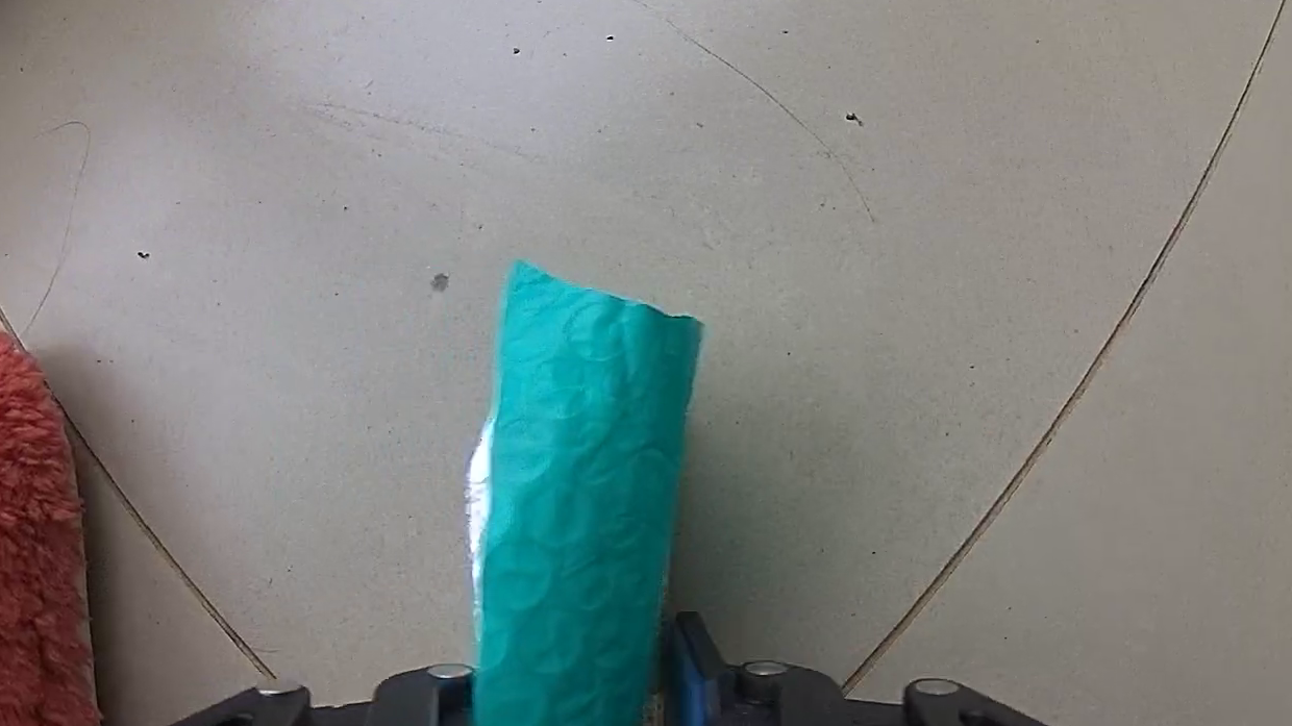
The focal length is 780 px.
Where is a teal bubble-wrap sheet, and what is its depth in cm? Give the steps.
Position in the image: (582, 525)
Endpoints: (475, 552), (667, 579)
Span in pixels = √((667 - 475)² + (579 - 552)²) = 194 px
True span ≈ 2.8 cm
Depth = focal length · true span / span in pixels = 780 · 2.8 / 194 = 11.3 cm
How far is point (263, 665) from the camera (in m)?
0.172
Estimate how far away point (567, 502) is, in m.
0.103
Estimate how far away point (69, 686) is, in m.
0.152
